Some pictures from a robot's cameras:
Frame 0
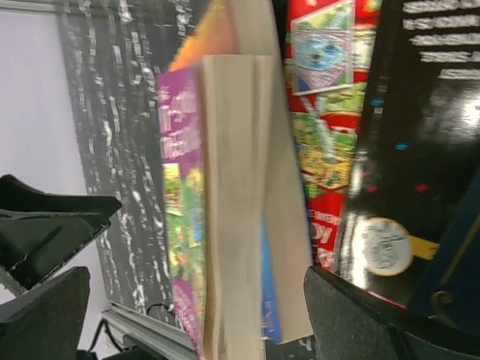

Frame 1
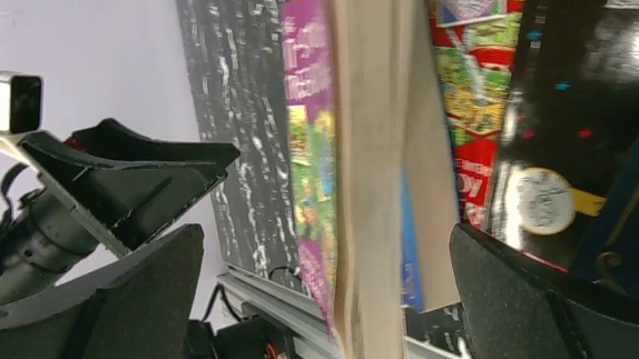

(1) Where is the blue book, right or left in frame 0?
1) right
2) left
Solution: 1
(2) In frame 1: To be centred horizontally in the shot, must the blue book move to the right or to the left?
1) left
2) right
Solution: 1
